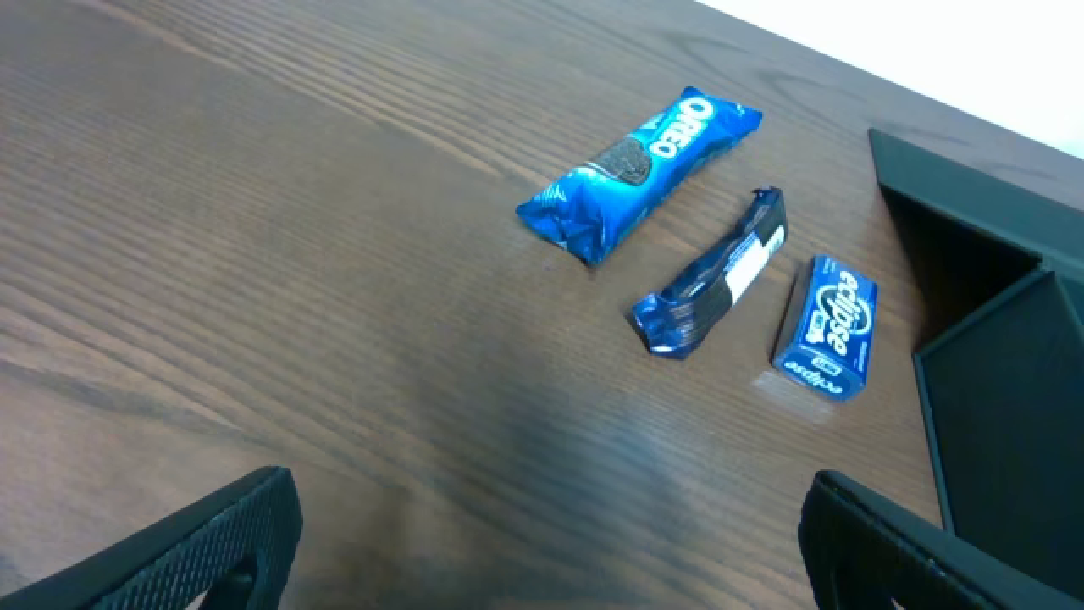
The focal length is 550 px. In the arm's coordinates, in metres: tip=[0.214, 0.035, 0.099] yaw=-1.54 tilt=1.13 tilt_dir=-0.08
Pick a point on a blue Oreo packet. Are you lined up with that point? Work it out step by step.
Blue Oreo packet: pixel (593, 205)
Where the gripper would land, going straight down: (458, 608)
Offset right in the image ≈ 0.041 m
Offset up in the image ≈ 0.165 m
Image right, in the arm's axes = (cos(yaw), sin(yaw)) = (cos(-1.54), sin(-1.54)) = (0.031, -1.000)
Image up, in the arm's axes = (-sin(yaw), cos(yaw)) = (1.000, 0.031)
Move = offset right · image right + offset up · image up = 0.041 · (0.031, -1.000) + 0.165 · (1.000, 0.031) = (0.166, -0.036) m
New position = tip + move = (0.214, 0.035) + (0.166, -0.036) = (0.380, -0.001) m
Distance to move = √(0.166² + (-0.036)²) = 0.170 m
Lined up (within 0.02 m)? 0.170 ≥ 0.02, so no
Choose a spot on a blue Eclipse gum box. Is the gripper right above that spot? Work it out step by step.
Blue Eclipse gum box: pixel (825, 332)
Where the gripper would land, going straight down: (458, 608)
Offset right in the image ≈ 0.164 m
Offset up in the image ≈ 0.123 m
Image right, in the arm's axes = (cos(yaw), sin(yaw)) = (cos(-1.54), sin(-1.54)) = (0.031, -1.000)
Image up, in the arm's axes = (-sin(yaw), cos(yaw)) = (1.000, 0.031)
Move = offset right · image right + offset up · image up = 0.164 · (0.031, -1.000) + 0.123 · (1.000, 0.031) = (0.128, -0.160) m
New position = tip + move = (0.214, 0.035) + (0.128, -0.160) = (0.342, -0.125) m
Distance to move = √(0.128² + (-0.160)²) = 0.205 m
Lined up (within 0.02 m)? 0.205 ≥ 0.02, so no
